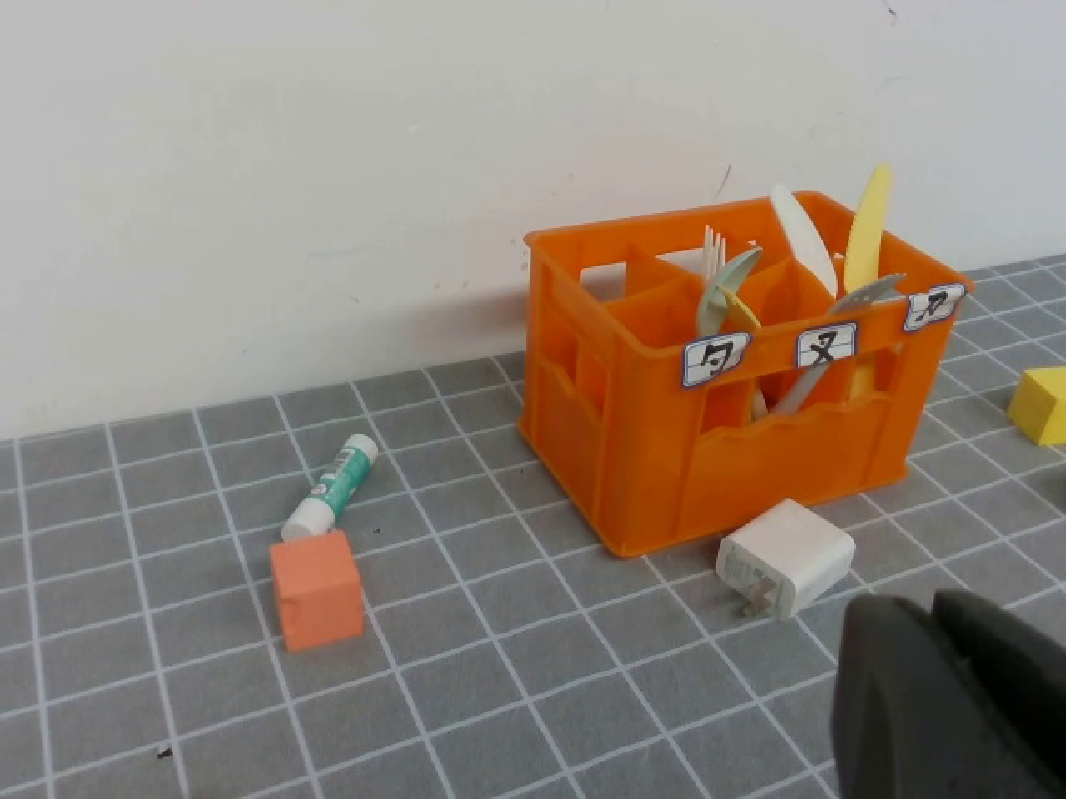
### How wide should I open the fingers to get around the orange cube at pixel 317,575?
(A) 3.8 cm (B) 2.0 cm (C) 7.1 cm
A

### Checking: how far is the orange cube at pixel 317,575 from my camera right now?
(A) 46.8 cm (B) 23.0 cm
A

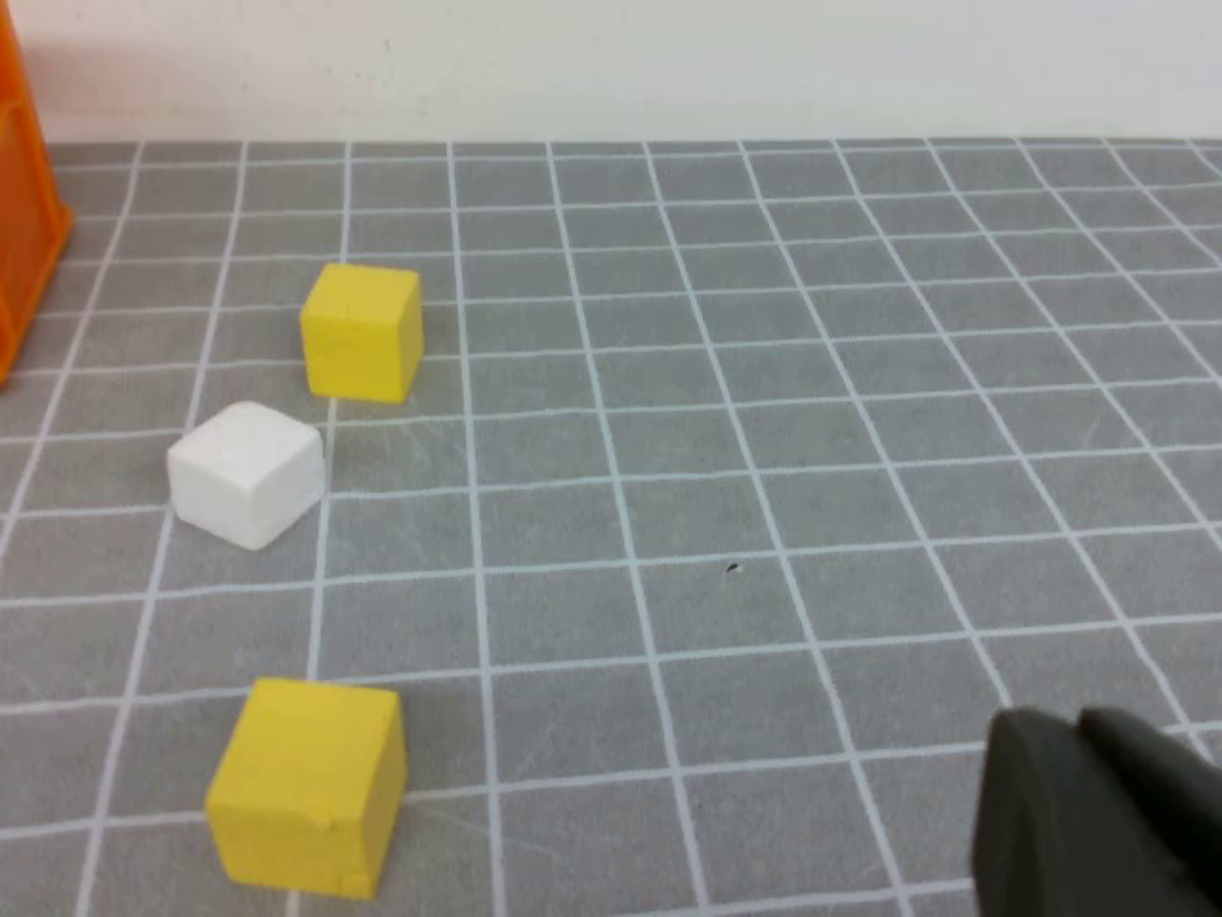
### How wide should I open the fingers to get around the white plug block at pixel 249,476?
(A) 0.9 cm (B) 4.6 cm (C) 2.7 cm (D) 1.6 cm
B

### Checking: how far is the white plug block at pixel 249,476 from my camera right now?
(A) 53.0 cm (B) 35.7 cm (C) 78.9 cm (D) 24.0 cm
B

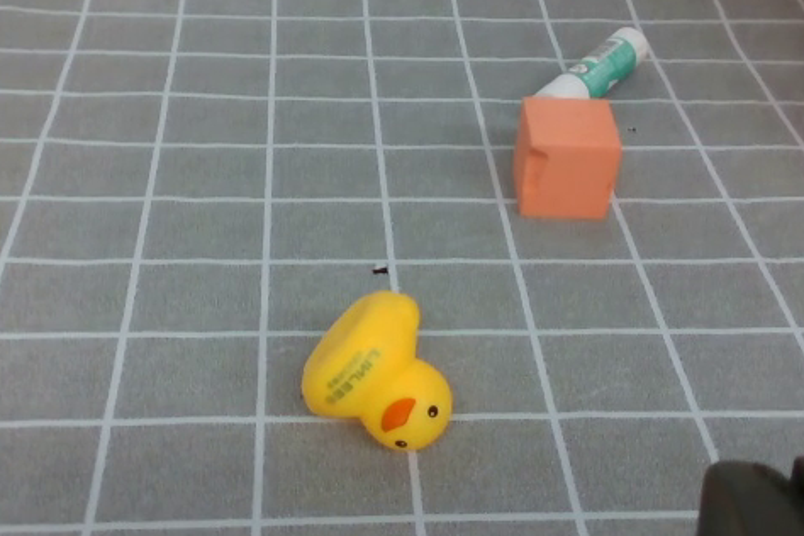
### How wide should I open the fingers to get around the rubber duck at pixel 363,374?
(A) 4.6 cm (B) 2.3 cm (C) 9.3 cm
A

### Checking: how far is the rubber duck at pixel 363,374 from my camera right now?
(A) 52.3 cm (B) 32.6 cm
B

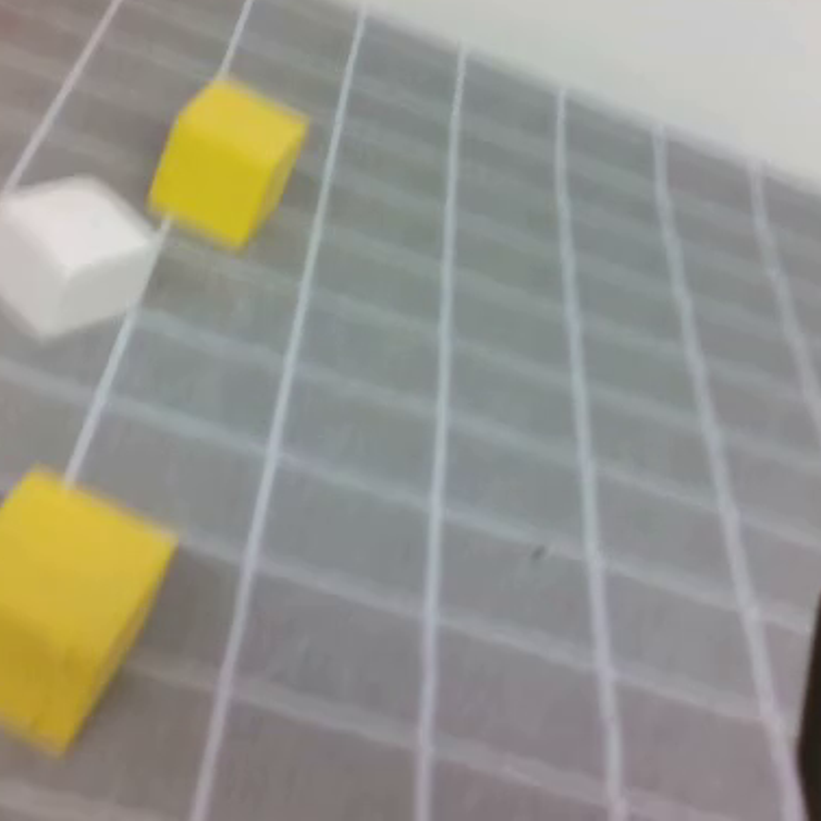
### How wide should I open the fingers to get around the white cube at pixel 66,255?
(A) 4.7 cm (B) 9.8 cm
A

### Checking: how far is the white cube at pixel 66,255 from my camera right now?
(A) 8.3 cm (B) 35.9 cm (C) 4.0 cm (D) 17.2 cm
B

